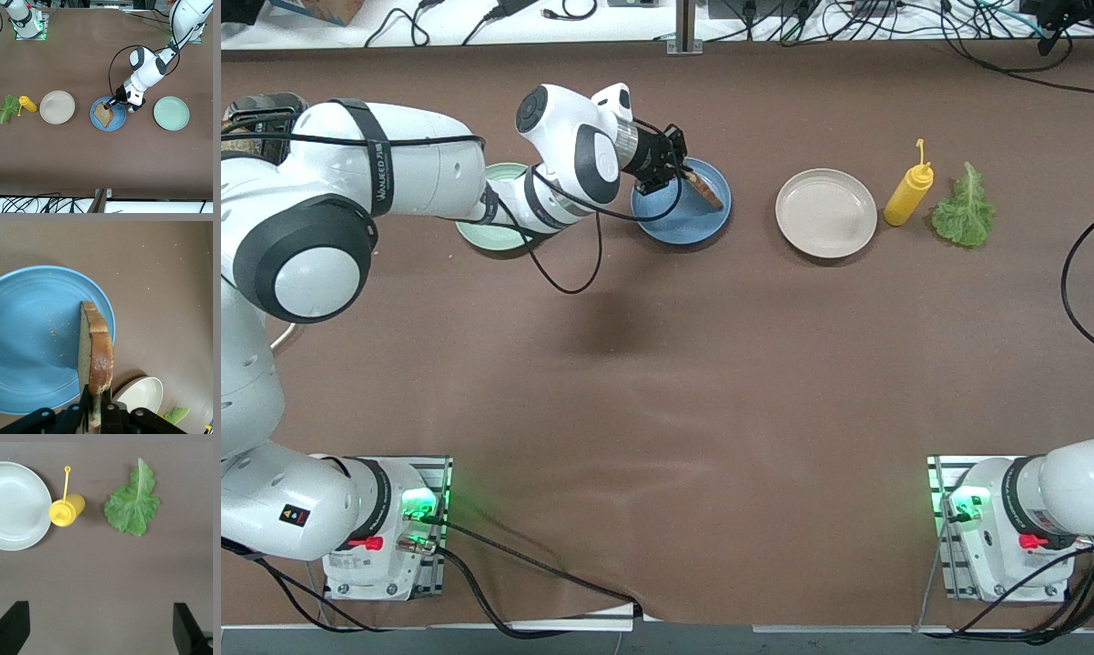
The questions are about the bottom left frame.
> Please check if the fingers are aligned to the yellow squeeze bottle near (66, 510) within 50 millimetres.
A. No B. Yes
A
> Figure out the distance from the fingertips to the green lettuce leaf near (133, 502).
A. 789 millimetres B. 3137 millimetres C. 1573 millimetres D. 395 millimetres
D
